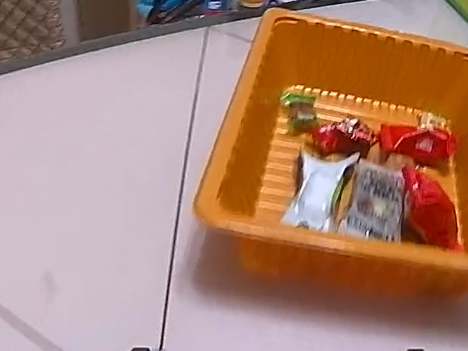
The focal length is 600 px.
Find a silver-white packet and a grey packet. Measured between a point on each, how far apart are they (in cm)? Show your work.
Silver-white packet: at (319, 187), depth ≈ 42.7 cm
Grey packet: at (376, 203), depth ≈ 42.5 cm
Difference in the image plane ≈ 4.2 cm
Depth difference = 42.7 − 42.5 = 0.2 cm
Total distance = √(difference in the image plane² + depth difference²) = √(4.2² + 0.2²) = 4.2 cm
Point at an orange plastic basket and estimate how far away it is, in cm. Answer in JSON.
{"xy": [252, 123], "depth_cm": 43.6}
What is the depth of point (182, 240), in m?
0.41
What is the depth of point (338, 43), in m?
0.53
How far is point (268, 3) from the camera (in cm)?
119.7
